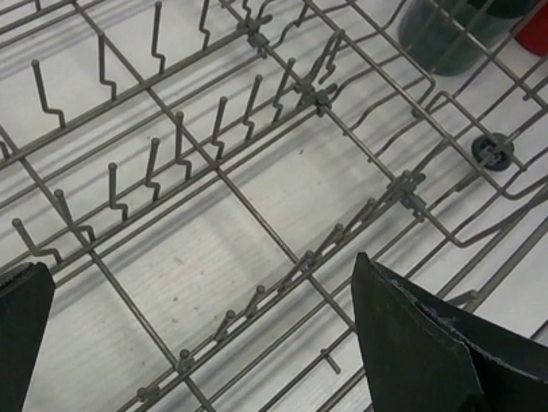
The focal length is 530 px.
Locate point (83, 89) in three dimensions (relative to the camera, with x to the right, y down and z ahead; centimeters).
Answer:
(-15.6, -9.5, 41.6)

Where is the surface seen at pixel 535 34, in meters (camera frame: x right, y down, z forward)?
(0.260, -0.172, 0.552)

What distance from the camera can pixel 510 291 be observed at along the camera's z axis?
45.2 centimetres

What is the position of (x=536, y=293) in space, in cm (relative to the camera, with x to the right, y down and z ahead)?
(21.8, 7.3, 45.8)

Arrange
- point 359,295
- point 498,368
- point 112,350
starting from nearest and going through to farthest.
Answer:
1. point 498,368
2. point 359,295
3. point 112,350

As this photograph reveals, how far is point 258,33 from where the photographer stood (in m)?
0.446

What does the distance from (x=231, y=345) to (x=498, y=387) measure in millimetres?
304

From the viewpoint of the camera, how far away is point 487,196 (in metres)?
0.481

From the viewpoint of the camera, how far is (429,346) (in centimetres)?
9.9

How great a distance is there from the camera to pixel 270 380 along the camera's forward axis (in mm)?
367

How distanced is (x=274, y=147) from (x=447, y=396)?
36.6cm

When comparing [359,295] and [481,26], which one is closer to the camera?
[359,295]

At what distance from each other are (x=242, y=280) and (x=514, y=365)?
320mm

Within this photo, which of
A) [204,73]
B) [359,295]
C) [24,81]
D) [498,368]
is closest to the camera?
[498,368]

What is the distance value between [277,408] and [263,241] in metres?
0.122

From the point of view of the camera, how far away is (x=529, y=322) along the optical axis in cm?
44.5

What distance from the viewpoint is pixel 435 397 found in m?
0.095

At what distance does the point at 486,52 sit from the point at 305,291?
24.5 centimetres

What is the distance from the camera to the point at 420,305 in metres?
0.111

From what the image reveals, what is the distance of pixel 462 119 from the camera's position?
507mm

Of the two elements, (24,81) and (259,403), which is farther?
(24,81)

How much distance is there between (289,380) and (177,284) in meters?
0.104

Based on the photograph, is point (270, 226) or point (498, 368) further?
point (270, 226)
